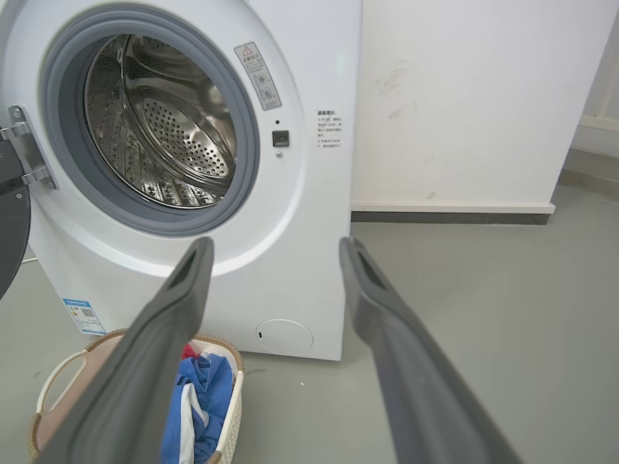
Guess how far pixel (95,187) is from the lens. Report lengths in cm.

Close to 50 cm.

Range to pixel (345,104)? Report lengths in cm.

Roughly 39 cm from the viewpoint.

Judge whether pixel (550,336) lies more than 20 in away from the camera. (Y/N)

Y

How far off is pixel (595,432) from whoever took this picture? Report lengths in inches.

It's about 23 in away.

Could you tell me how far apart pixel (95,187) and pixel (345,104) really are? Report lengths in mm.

Just about 428 mm.

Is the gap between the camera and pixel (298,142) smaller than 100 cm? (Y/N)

Y

